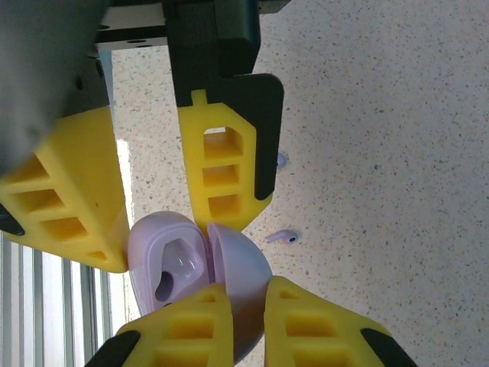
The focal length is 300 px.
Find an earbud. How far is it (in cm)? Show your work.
Location: (287, 236)
Opposite edges: (267, 236), (298, 236)
Span in pixels = 298 − 267 = 31 px
True span ≈ 3.1 cm
Distance = focal length × true span ÷ span in pixels = 300 × 3.1 ÷ 31 = 30.0 cm
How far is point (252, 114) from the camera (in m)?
0.077
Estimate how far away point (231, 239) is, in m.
0.086
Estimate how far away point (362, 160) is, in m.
0.326
